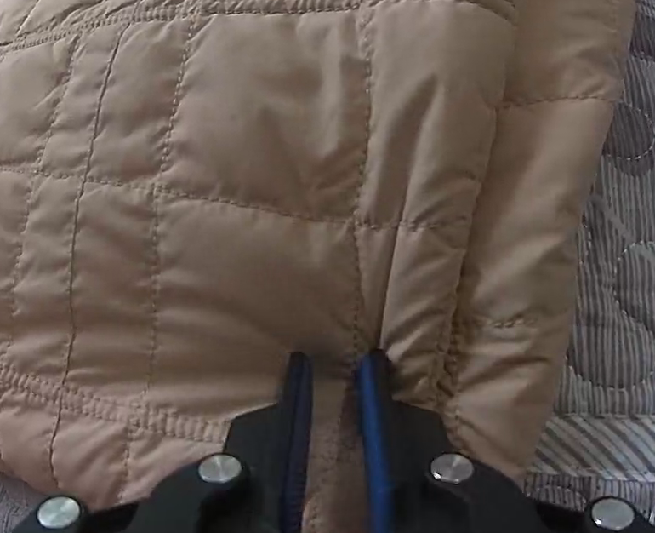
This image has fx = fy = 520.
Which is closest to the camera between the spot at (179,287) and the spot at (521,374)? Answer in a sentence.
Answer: Of the spot at (179,287) and the spot at (521,374), the one in front from the camera's view is the spot at (521,374).
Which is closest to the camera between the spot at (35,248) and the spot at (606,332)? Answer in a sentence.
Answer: Of the spot at (35,248) and the spot at (606,332), the one in front from the camera's view is the spot at (606,332).
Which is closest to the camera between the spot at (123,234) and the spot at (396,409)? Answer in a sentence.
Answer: Of the spot at (123,234) and the spot at (396,409), the one in front from the camera's view is the spot at (396,409).
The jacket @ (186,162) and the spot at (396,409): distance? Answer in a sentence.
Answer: The jacket @ (186,162) and the spot at (396,409) are 8.5 centimeters apart.
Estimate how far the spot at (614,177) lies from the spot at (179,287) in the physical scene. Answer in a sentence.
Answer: The spot at (179,287) and the spot at (614,177) are 12.6 centimeters apart.
